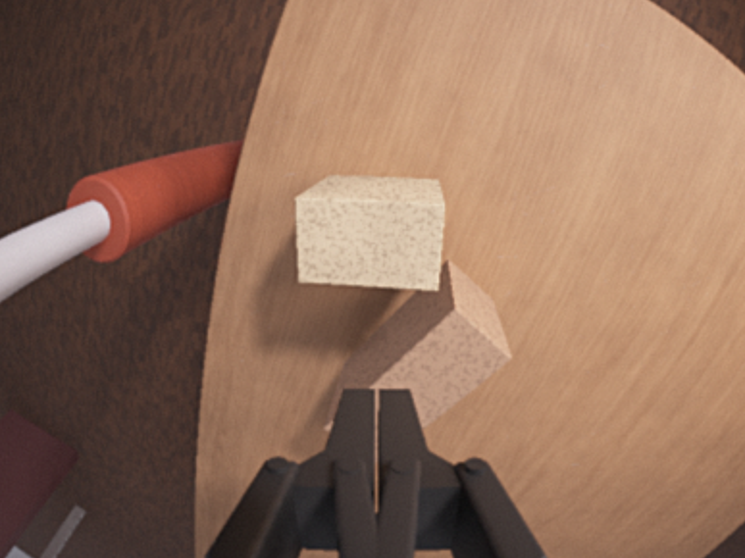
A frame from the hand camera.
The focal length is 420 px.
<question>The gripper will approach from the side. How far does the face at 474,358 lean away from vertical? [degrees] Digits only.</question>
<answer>90</answer>
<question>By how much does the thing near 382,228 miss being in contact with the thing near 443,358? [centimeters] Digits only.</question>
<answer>1.7</answer>
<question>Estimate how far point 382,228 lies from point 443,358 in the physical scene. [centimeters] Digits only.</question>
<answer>9.7</answer>
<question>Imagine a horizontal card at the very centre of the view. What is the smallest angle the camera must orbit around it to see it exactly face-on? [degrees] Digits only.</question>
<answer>23</answer>
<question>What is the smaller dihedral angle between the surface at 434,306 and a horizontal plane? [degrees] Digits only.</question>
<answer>90</answer>
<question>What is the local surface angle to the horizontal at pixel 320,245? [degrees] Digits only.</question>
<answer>0</answer>
